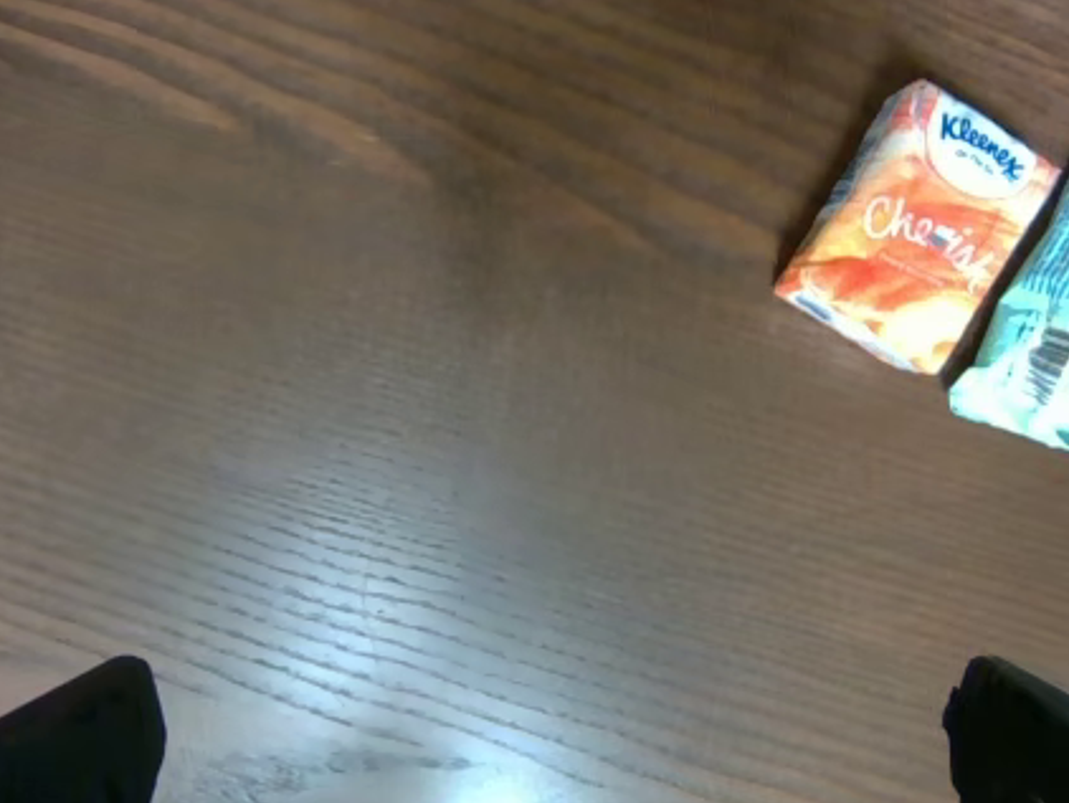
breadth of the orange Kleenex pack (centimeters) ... 5.4
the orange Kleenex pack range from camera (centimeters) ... 23.9
